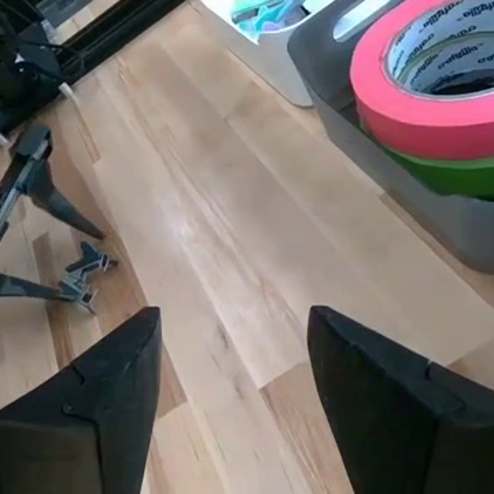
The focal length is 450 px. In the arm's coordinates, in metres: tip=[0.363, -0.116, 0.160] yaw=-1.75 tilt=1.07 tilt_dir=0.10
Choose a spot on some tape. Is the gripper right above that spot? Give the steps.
Tape: at (475, 70)
Spot straight below the gripper: (362, 458)
Gap right in the picture ≈ 0.123 m
Gap up in the picture ≈ 0.209 m
Picture right, in the arm's axes = (cos(yaw), sin(yaw)) = (cos(-1.75), sin(-1.75)) = (-0.178, -0.984)
Picture up, in the arm's axes = (-sin(yaw), cos(yaw)) = (0.984, -0.178)
Move = gap right · picture right + gap up · picture up = 0.123 · (-0.178, -0.984) + 0.209 · (0.984, -0.178) = (0.184, -0.158) m
New position = tip + move = (0.363, -0.116) + (0.184, -0.158) = (0.547, -0.274) m
Distance to move = √(0.184² + (-0.158)²) = 0.243 m
Lined up (within 0.02 m)? 0.243 ≥ 0.02, so no
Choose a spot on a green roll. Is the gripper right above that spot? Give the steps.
Green roll: at (487, 177)
Spot straight below the gripper: (362, 458)
Gap right in the picture ≈ 0.097 m
Gap up in the picture ≈ 0.115 m
Picture right, in the arm's axes = (cos(yaw), sin(yaw)) = (cos(-1.75), sin(-1.75)) = (-0.178, -0.984)
Picture up, in the arm's axes = (-sin(yaw), cos(yaw)) = (0.984, -0.178)
Move = gap right · picture right + gap up · picture up = 0.097 · (-0.178, -0.984) + 0.115 · (0.984, -0.178) = (0.096, -0.116) m
New position = tip + move = (0.363, -0.116) + (0.096, -0.116) = (0.459, -0.232) m
Distance to move = √(0.096² + (-0.116)²) = 0.151 m
Lined up (within 0.02 m)? 0.151 ≥ 0.02, so no
